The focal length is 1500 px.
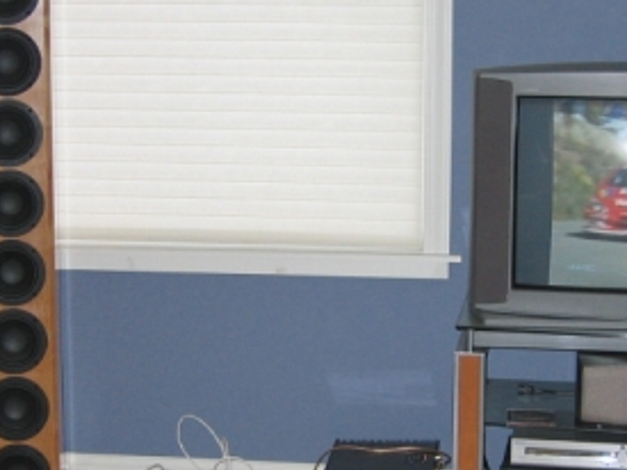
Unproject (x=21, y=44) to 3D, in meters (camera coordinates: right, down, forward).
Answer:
(-0.66, -0.43, 3.44)

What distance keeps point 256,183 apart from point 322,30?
45 cm

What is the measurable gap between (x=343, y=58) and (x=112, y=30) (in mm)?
628

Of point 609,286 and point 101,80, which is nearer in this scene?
point 609,286

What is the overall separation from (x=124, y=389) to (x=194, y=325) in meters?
0.27

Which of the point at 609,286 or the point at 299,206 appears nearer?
the point at 609,286

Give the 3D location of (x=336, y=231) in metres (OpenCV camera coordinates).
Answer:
(0.06, -0.01, 4.08)

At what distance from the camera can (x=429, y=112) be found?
3.96m

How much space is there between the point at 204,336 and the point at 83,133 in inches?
25.4

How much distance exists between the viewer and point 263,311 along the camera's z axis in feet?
13.5

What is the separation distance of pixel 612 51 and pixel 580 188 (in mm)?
633

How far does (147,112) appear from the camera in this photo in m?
4.11

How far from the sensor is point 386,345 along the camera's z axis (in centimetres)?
407

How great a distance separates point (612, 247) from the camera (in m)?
3.41

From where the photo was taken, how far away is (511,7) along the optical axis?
392cm

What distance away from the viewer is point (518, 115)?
3416 mm

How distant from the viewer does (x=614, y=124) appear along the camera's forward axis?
3386 millimetres

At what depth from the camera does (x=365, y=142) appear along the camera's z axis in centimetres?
405

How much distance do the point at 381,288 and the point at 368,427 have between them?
15.3 inches

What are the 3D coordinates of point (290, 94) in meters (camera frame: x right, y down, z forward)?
(-0.06, -0.38, 4.05)
